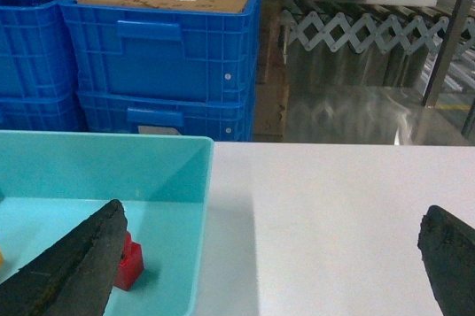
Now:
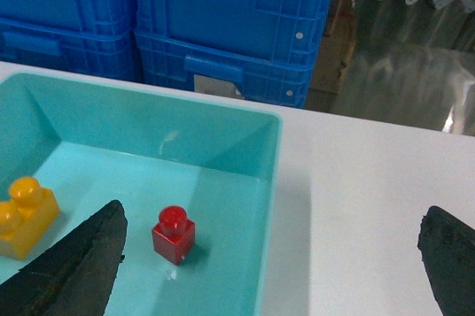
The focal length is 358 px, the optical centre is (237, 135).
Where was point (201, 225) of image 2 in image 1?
[149, 250]
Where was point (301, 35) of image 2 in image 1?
[229, 76]
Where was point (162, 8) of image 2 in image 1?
[101, 67]
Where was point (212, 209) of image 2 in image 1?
[159, 236]
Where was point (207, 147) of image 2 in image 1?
[150, 180]
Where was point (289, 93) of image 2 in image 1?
[228, 130]
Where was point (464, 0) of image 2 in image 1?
[378, 43]
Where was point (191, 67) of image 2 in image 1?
[134, 118]
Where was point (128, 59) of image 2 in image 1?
[73, 119]
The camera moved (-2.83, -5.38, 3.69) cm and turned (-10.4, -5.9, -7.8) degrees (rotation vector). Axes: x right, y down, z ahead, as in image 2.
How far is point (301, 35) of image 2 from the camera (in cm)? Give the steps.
In image 1: (229, 76)
Lens distortion: small
Without the rotation = (229, 76) rotated by (10.4, 5.9, 7.8) degrees = (280, 8)
Shift in y = 8 - 35 = -27 px
Pixels from centre = 8 - 135 = -127 px
Depth = (focal length * move down - pixels from centre * move ahead) / shift = (358 * (-5.38) - (-127) * 3.69) / (-27) = (-1926.04 - (-468.63)) / (-27) = -1457.41 / (-27) = 54.0 cm
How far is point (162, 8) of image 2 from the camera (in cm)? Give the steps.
In image 1: (101, 67)
Lens distortion: small
Without the rotation = (101, 67) rotated by (10.4, 5.9, 7.8) degrees = (150, -16)
Shift in y = -16 - 8 = -24 px
Pixels from centre = -16 - 135 = -151 px
Depth = (focal length * move down - pixels from centre * move ahead) / shift = (358 * (-5.38) - (-151) * 3.69) / (-24) = (-1926.04 - (-557.19)) / (-24) = -1368.85 / (-24) = 57.0 cm
